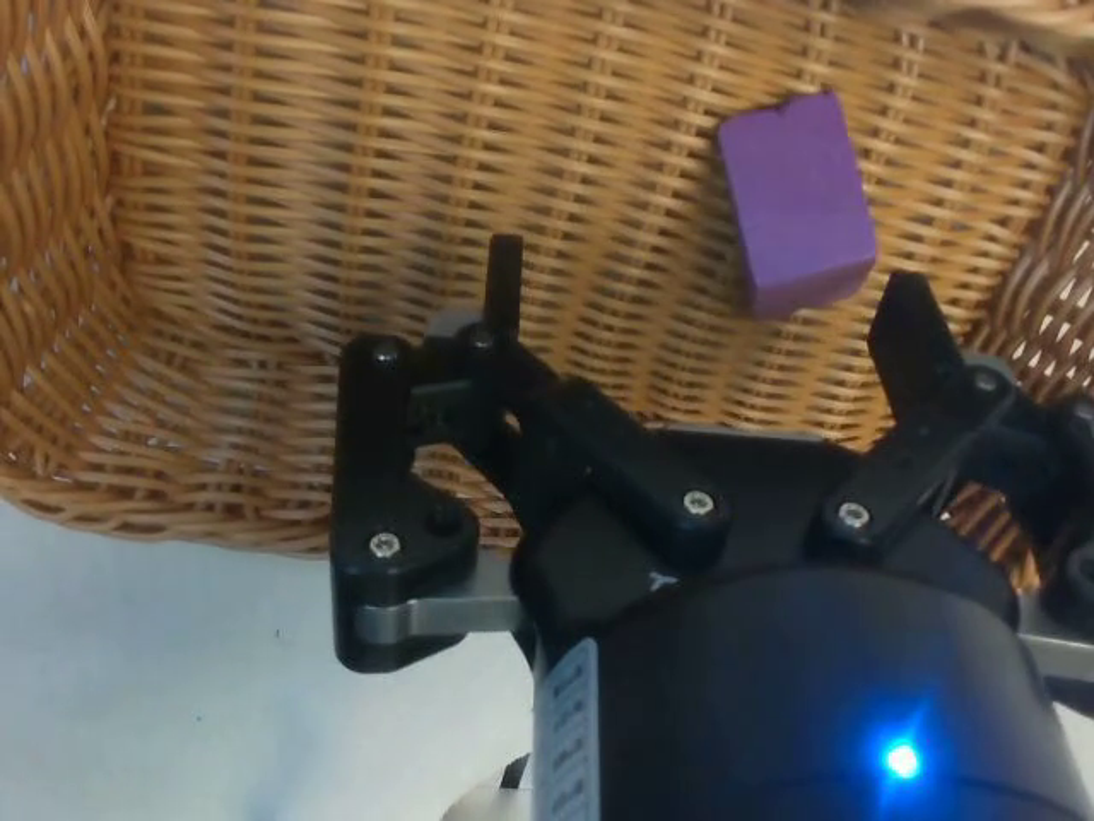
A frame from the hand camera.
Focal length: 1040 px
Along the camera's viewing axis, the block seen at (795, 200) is 24.9 cm out.
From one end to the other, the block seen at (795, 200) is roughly 5.3 cm.
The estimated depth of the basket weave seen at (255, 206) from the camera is 26.3 cm.
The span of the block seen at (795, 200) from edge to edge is 3.0 cm.
